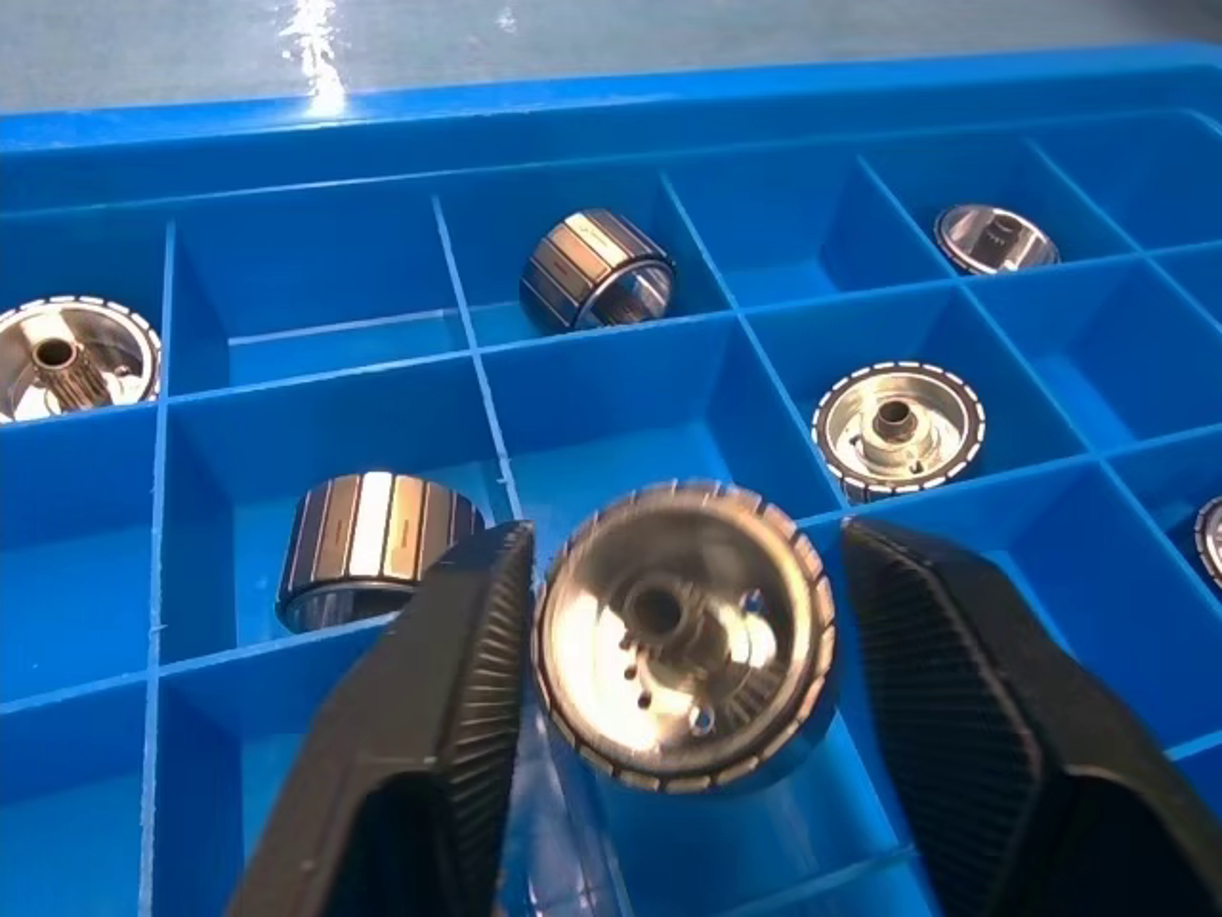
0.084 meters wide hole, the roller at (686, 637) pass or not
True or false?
True

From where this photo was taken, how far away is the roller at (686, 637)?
Maybe 96 millimeters.

